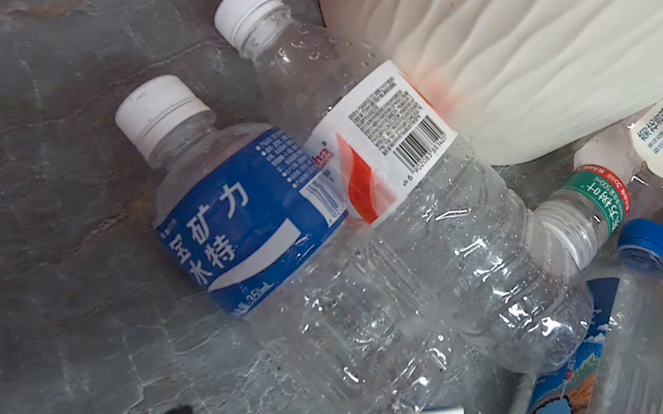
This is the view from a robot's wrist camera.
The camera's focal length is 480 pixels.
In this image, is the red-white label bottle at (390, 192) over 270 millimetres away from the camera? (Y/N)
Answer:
N
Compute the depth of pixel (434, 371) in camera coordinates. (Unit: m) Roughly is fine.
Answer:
Approx. 0.19 metres
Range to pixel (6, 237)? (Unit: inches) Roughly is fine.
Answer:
Approx. 9 inches
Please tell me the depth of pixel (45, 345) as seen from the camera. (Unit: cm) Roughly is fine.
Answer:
Approx. 22 centimetres
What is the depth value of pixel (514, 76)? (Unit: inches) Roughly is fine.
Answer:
Approx. 8 inches
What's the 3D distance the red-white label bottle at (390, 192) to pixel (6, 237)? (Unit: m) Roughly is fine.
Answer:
Approx. 0.16 metres
